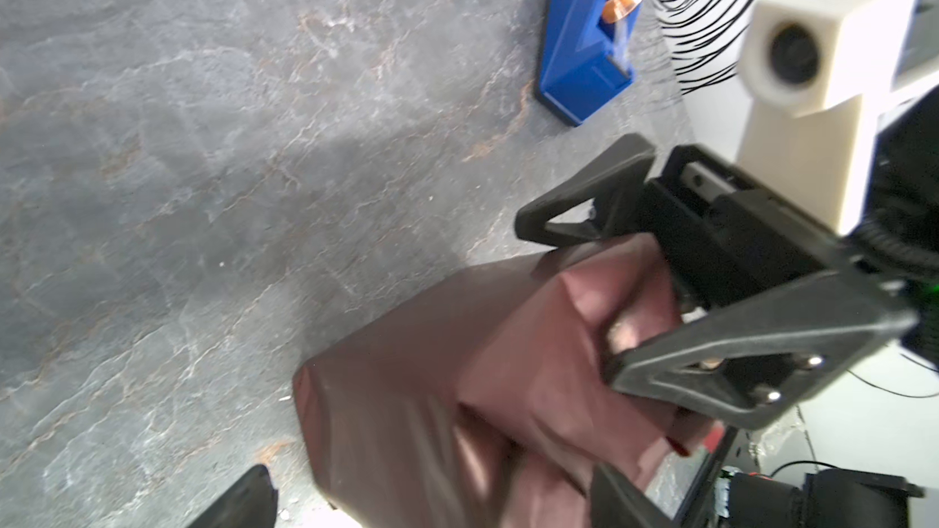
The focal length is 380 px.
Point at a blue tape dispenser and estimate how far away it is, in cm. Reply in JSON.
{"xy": [588, 38], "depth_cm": 31.9}
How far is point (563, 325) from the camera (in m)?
0.134
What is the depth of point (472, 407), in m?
0.113
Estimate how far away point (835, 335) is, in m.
0.120
